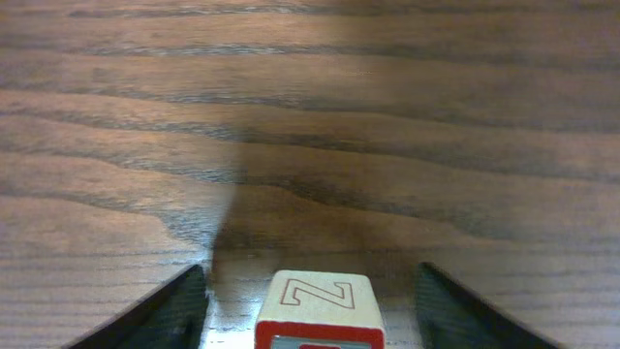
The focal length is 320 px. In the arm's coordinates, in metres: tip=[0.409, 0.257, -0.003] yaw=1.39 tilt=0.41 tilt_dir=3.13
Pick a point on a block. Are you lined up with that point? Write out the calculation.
Block: at (320, 314)
Going straight down, the gripper lands at: (306, 288)
Error right in the image ≈ 0.005 m
Error up in the image ≈ 0.002 m
Image right, in the arm's axes = (cos(yaw), sin(yaw)) = (cos(1.39), sin(1.39)) = (0.180, 0.984)
Image up, in the arm's axes = (-sin(yaw), cos(yaw)) = (-0.984, 0.180)
Move = error right · image right + error up · image up = 0.005 · (0.180, 0.984) + 0.002 · (-0.984, 0.180) = (-0.001, 0.005) m
Goal = tip + move = (0.409, 0.257) + (-0.001, 0.005) = (0.408, 0.262) m
Distance to move = √((-0.001)² + 0.005²) = 0.005 m
Lined up (within 0.02 m)? 0.005 < 0.02, so yes
